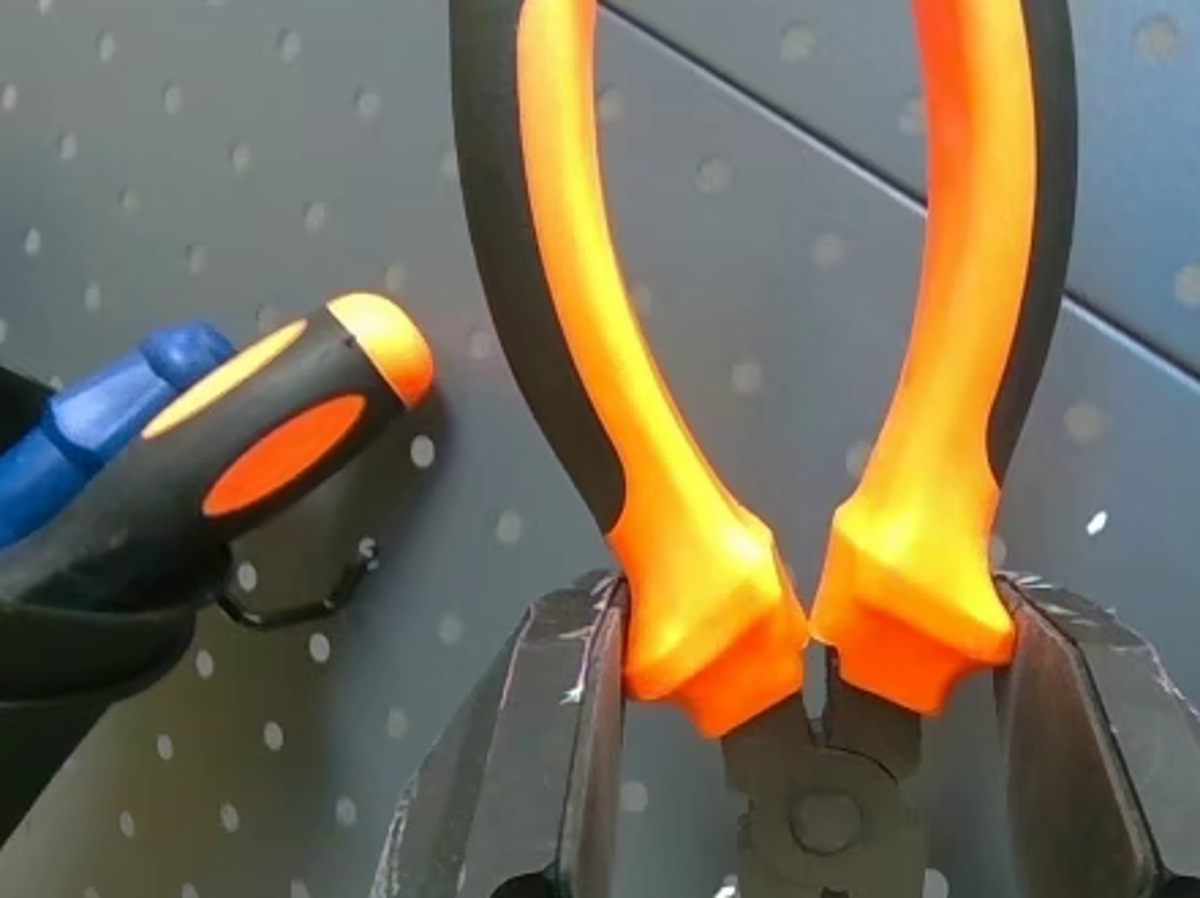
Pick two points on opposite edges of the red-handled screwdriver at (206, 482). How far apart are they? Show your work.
True span ≈ 2.3 cm
Edge pixels: (156, 419), (245, 532)
Span in pixels = √((245 − 156)² + (532 − 419)²) = 144 px
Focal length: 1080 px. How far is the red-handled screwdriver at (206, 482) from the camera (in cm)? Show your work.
Distance = focal length × true span / span in pixels = 1080 × 2.3 / 144 = 17.2 cm
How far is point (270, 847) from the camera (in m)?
0.235
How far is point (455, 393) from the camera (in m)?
0.206
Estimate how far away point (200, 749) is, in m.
0.242
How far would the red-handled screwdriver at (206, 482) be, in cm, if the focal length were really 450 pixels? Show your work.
Distance = focal length × true span / span in pixels = 450 × 2.3 / 144 = 7.2 cm
